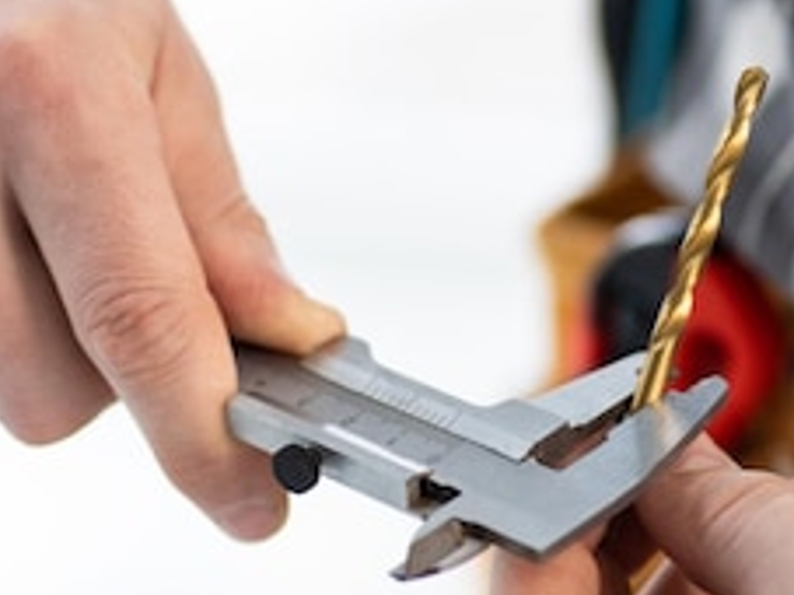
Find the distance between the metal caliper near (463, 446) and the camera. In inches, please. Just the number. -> 28.6
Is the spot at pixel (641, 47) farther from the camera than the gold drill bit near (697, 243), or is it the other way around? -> spot at pixel (641, 47)
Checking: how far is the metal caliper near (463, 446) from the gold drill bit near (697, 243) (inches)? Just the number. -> 2.3
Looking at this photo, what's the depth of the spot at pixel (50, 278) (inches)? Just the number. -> 31.2
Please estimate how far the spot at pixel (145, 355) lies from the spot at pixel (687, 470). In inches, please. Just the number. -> 4.5
